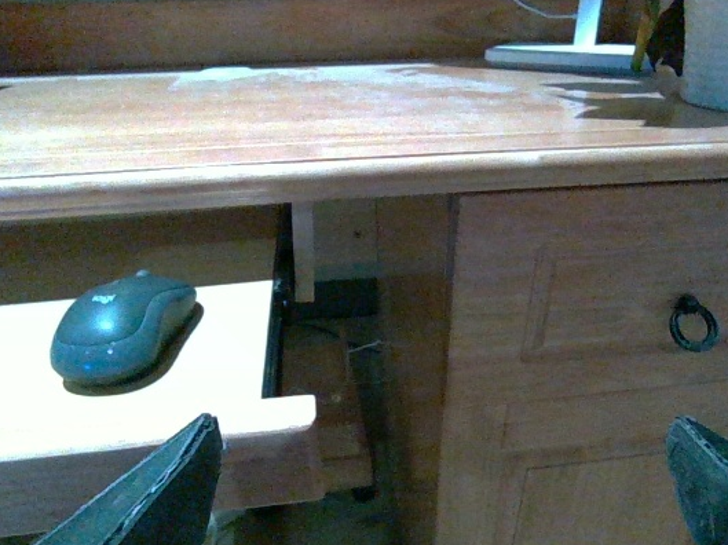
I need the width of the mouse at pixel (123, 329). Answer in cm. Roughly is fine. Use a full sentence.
A gripper closing on the mouse at pixel (123, 329) needs an opening of about 5 centimeters.
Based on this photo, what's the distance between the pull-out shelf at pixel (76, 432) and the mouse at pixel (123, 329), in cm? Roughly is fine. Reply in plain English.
Straight-line distance, the pull-out shelf at pixel (76, 432) to the mouse at pixel (123, 329): 7 centimeters.
